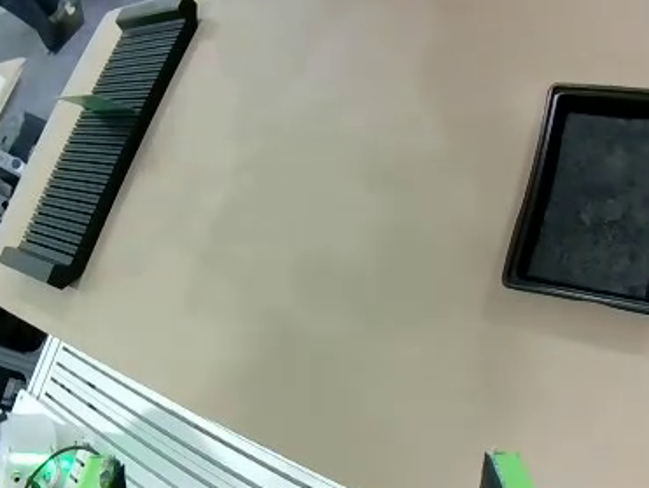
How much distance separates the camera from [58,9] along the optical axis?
347.0 cm

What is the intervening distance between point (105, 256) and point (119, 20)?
439 mm

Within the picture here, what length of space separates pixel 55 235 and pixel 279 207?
0.399 meters

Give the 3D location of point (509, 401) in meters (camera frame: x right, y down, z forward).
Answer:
(0.149, 0.123, 0.474)

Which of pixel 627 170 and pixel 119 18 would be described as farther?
pixel 119 18

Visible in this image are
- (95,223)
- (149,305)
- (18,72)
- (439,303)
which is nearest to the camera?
(439,303)

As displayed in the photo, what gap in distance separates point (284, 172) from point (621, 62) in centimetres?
37.8

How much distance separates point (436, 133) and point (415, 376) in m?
0.240

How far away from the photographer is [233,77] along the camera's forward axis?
822 mm

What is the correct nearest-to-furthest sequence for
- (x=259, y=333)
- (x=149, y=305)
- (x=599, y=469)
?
(x=599, y=469)
(x=259, y=333)
(x=149, y=305)

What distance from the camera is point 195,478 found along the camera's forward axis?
794 millimetres

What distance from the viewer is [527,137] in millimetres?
553

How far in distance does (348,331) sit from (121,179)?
461mm

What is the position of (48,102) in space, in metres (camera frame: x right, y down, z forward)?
(-1.549, -0.825, 3.264)

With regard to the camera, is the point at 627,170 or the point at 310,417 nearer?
the point at 627,170

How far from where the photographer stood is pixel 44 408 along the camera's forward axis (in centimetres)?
102.5

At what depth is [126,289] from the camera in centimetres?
77.4

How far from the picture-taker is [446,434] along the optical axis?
491 mm

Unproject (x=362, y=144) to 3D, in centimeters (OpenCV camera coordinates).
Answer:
(4.1, -10.5, 65.6)

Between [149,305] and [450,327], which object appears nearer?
[450,327]

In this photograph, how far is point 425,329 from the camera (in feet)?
1.764

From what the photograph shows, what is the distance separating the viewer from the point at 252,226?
27.42 inches

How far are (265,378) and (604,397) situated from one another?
32.2cm
